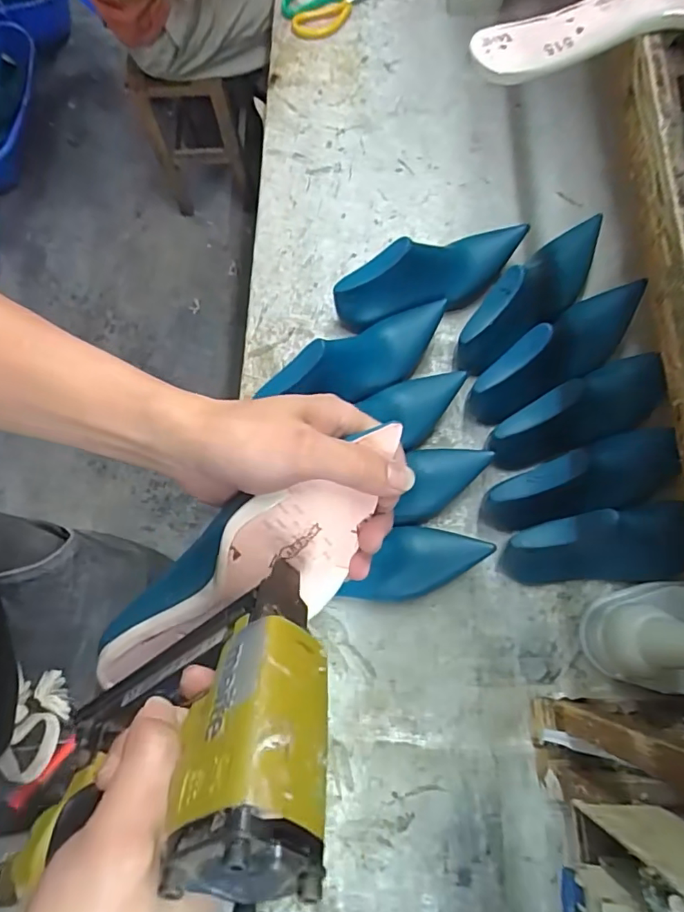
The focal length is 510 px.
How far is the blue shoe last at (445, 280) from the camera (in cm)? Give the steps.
Opposite edges: (333, 289), (517, 248)
True span ≈ 23.9 cm
Span in pixels = √((517 − 333)² + (289 − 248)²) = 189 px
Distance from the camera = focal length × true span ÷ span in pixels = 510 × 23.9 ÷ 189 = 64.5 cm
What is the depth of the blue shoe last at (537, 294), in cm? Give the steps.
Opposite edges: (602, 215), (457, 368)
True span ≈ 25.6 cm
Span in pixels = √((602 − 457)² + (368 − 215)²) = 211 px
Distance from the camera = focal length × true span ÷ span in pixels = 510 × 25.6 ÷ 211 = 61.9 cm
